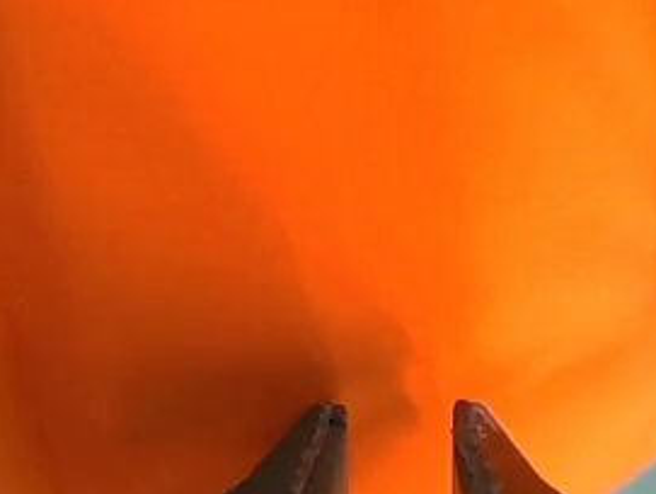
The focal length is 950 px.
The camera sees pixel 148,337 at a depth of 13.8 centimeters.
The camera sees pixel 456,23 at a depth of 15.3 centimeters.
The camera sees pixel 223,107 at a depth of 13.6 centimeters.
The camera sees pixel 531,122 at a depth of 16.6 centimeters.
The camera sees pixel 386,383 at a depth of 16.3 centimeters.
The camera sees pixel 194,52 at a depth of 13.2 centimeters.
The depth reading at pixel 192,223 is 13.7 centimeters.
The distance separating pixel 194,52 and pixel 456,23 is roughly 4.5 centimeters.
